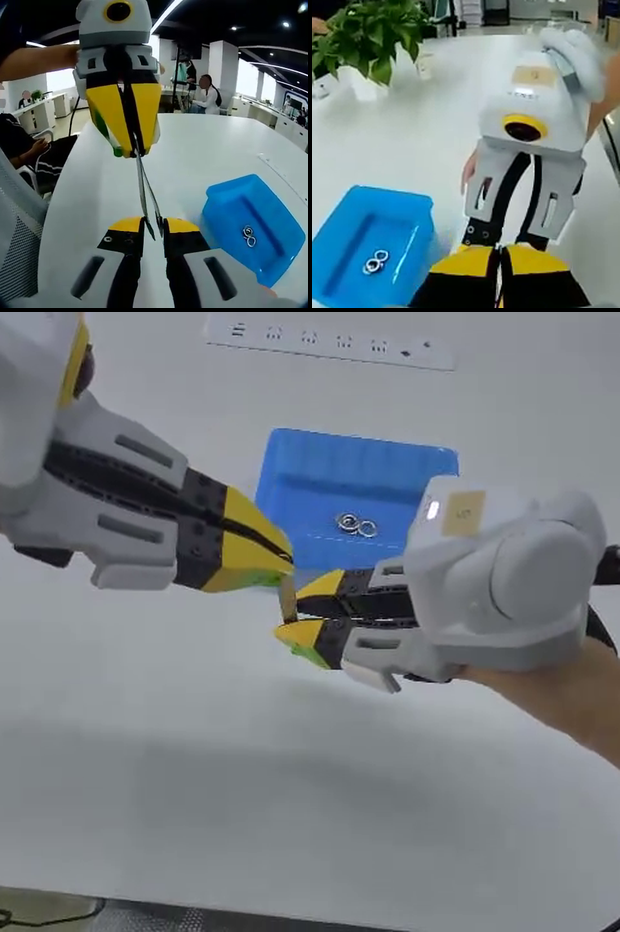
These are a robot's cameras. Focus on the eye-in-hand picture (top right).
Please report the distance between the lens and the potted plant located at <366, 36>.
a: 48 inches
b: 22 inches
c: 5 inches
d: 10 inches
b

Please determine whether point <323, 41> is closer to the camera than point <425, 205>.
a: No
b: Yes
a

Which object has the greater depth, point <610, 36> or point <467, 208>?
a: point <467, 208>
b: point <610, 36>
b

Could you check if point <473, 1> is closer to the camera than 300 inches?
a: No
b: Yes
b

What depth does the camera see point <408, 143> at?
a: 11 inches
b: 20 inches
b

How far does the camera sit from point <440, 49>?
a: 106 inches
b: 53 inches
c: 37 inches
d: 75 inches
b

